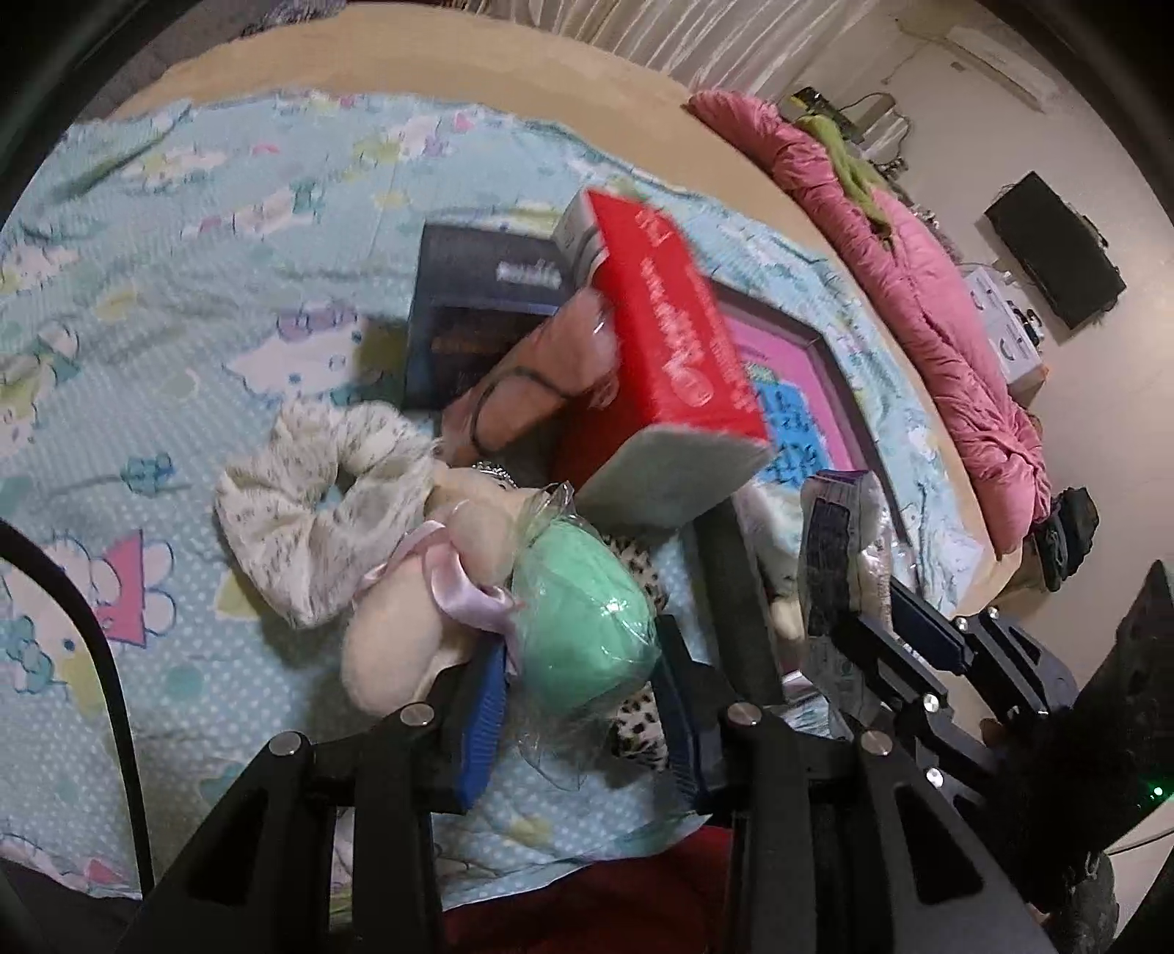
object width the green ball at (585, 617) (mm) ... 35
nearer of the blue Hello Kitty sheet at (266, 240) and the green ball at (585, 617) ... green ball
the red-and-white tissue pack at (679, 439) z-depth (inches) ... 6.2
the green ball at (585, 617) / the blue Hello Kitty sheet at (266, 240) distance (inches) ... 11.9
